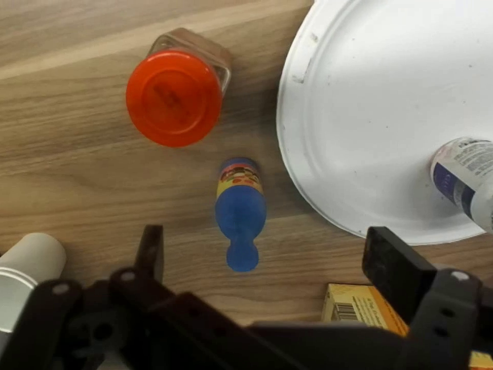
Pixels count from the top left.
Depth check: which is nearer the camera, the blue bottle @ (239, 201) or the paper cup @ (1, 285)?
Answer:
blue bottle
Depth check: which is nearer the camera, the white plate @ (401, 82) or the red cap @ (173, 86)?
Answer:
red cap
I'm about to grab the red cap @ (173, 86). How wide is it in cm? No need to be exact. Number only.
Answer:
4
What's the depth of the white bottle @ (476, 167) in this frame in cm? No need to be exact. Number only.
Answer:
23
